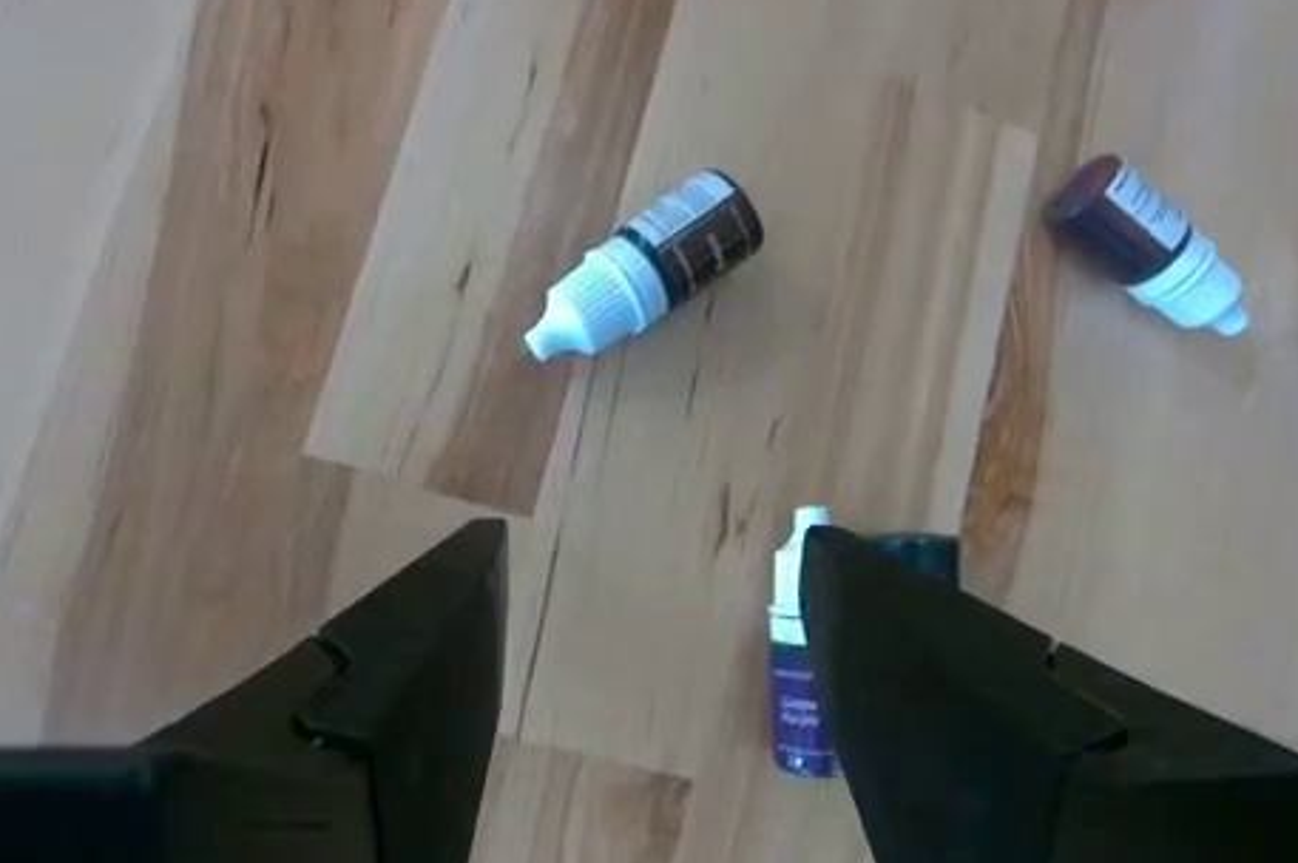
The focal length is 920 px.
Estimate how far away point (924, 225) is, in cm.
19.8
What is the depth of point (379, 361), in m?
0.173
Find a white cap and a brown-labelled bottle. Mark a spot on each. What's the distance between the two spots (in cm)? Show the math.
White cap: at (1191, 290), depth ≈ 19.3 cm
Brown-labelled bottle: at (1114, 220), depth ≈ 19.0 cm
Offset in the image plane ≈ 2.3 cm
Depth offset = 19.3 − 19.0 = 0.3 cm
Distance = √(offset in the image plane² + depth offset²) = √(2.3² + 0.3²) = 2.3 cm
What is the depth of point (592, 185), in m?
0.184
